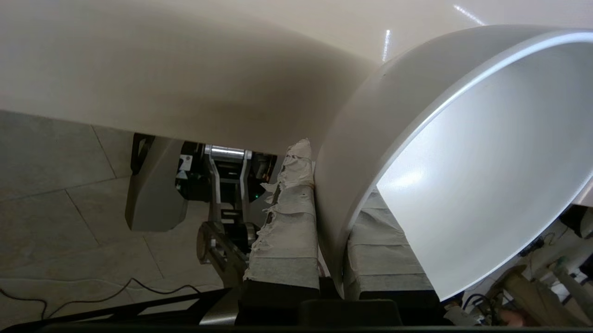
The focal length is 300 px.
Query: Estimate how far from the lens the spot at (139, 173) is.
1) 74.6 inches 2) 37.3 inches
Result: 2
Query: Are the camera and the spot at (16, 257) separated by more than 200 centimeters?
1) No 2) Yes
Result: 1
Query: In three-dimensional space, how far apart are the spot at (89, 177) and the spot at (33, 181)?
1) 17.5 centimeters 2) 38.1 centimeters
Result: 1
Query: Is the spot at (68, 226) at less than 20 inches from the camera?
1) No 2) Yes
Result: 1
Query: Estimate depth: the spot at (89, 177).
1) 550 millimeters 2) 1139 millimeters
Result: 2
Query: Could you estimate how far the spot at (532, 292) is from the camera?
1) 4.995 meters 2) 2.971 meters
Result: 2
